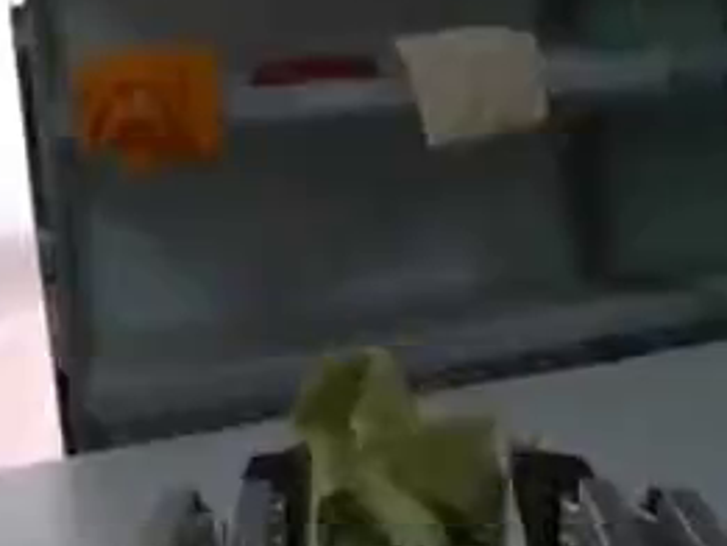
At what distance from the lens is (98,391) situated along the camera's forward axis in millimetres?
1170

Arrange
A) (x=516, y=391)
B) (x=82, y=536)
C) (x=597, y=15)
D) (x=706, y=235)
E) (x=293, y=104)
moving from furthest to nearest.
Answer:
(x=597, y=15) > (x=706, y=235) > (x=293, y=104) > (x=516, y=391) > (x=82, y=536)

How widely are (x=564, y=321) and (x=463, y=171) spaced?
1.414ft

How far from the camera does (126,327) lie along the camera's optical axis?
4.965 ft

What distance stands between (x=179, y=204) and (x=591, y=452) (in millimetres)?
1109

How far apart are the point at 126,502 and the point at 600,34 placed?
1284mm

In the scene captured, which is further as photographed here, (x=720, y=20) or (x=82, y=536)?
(x=720, y=20)

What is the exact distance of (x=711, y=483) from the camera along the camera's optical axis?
0.46 m

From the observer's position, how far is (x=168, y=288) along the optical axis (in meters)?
1.53

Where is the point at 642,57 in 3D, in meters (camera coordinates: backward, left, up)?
(-1.388, -0.424, 0.328)

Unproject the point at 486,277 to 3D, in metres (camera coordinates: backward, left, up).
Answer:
(-1.675, -0.223, -0.007)

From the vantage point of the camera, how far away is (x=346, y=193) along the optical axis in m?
1.60

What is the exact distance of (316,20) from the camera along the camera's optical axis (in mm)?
1597

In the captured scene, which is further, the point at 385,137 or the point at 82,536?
the point at 385,137

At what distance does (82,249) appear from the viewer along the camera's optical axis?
1489 mm

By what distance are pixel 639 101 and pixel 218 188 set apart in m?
0.71

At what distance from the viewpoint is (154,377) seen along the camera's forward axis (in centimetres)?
119.5

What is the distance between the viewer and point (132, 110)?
1129 mm

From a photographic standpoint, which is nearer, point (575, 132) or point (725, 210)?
point (725, 210)

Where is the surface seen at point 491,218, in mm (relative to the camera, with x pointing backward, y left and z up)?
(-1673, -233, 99)

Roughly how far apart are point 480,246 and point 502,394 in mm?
1011

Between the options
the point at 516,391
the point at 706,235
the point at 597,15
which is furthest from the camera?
the point at 597,15

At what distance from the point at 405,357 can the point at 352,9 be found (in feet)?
2.29
